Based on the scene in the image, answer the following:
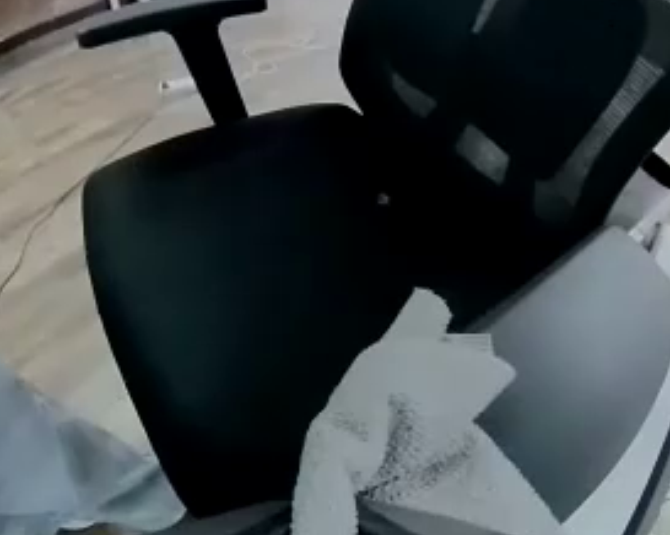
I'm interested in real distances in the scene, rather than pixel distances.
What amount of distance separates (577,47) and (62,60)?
103.36 inches

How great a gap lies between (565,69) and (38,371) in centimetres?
110.9

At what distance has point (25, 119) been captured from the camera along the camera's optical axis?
1423 mm

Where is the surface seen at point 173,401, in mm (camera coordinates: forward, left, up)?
(298, 145, -116)

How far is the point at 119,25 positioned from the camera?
372mm

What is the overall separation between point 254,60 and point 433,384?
2.012 m

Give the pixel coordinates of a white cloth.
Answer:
(391, 423)

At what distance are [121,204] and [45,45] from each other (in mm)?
2765

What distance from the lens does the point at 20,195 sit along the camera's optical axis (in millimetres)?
1098

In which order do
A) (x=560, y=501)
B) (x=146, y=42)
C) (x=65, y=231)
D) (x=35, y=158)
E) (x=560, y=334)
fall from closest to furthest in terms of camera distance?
(x=560, y=501) < (x=560, y=334) < (x=65, y=231) < (x=35, y=158) < (x=146, y=42)

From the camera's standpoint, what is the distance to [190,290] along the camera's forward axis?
36.7cm

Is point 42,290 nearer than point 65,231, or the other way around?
point 42,290

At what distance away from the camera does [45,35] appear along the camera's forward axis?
7.042ft

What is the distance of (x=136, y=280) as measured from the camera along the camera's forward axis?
14.56 inches

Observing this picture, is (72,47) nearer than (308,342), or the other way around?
(308,342)

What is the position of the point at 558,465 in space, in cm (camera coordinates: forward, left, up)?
(11.6, -8.6, -7.3)

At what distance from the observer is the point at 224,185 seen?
0.464 meters

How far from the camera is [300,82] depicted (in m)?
1.614
